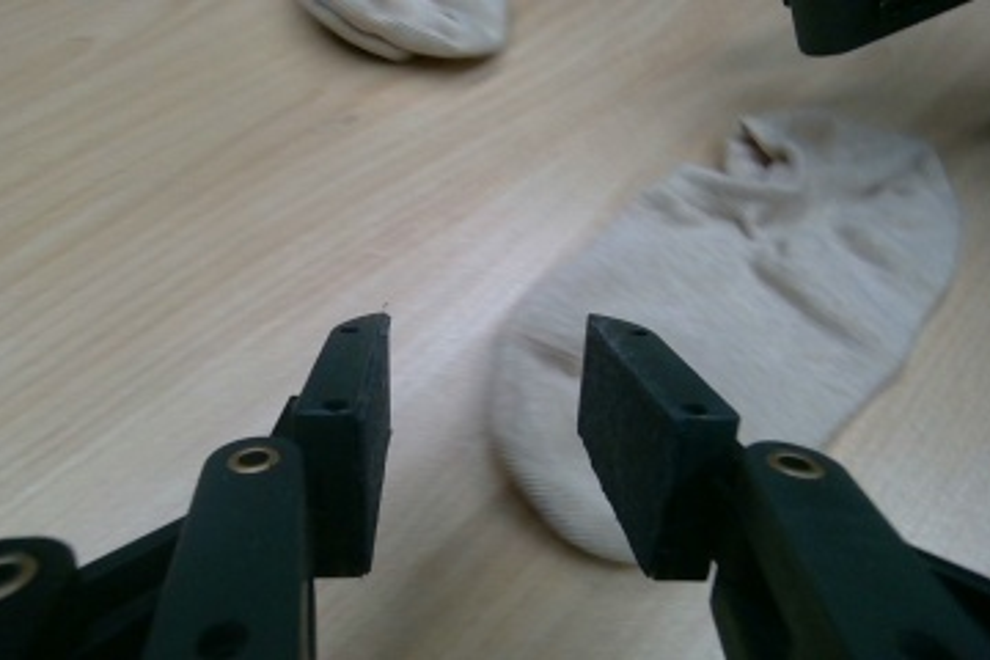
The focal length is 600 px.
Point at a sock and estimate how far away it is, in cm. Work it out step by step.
Location: (754, 276)
Edges: (638, 201), (821, 445)
Apparent size = √((821 - 638)² + (445 - 201)²) = 305 px
True size ≈ 8.6 cm
Distance from the camera = focal length · true size / apparent size = 600 · 8.6 / 305 = 16.9 cm
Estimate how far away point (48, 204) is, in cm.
19.3
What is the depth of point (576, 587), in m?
0.130
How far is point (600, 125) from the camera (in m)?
0.213
